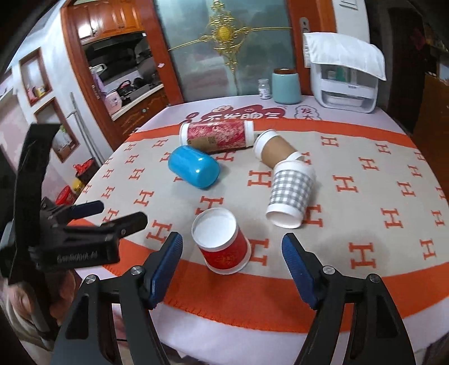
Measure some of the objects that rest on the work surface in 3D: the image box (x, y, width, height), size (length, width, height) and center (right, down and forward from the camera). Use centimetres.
- red paper cup: [192, 207, 59, 68]; [6.2, 6.1, 7.7]; [0.0, 8.1, 21.6] cm
- gray checkered paper cup: [266, 160, 50, 69]; [8.2, 6.5, 7.0]; [10.2, 2.2, 24.8] cm

